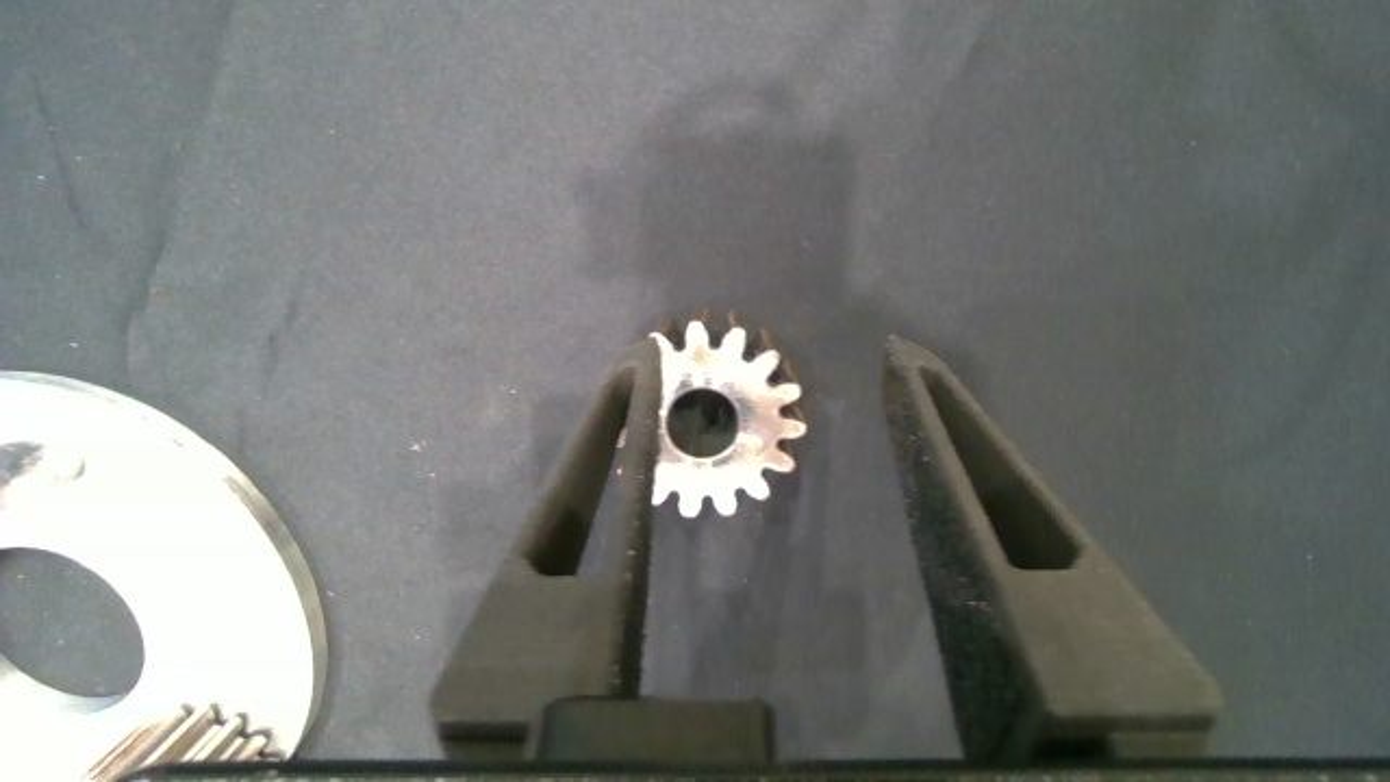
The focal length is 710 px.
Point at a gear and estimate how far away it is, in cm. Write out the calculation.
Position in the image: (706, 372)
Edges: (728, 331), (728, 515)
Size in pixels = 515 - 331 = 184 px
Actual size ≈ 4.3 cm
Distance from the camera = focal length · actual size / size in pixels = 710 · 4.3 / 184 = 16.6 cm
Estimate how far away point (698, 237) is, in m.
0.162
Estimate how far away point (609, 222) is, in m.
0.162
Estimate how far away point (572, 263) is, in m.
0.164
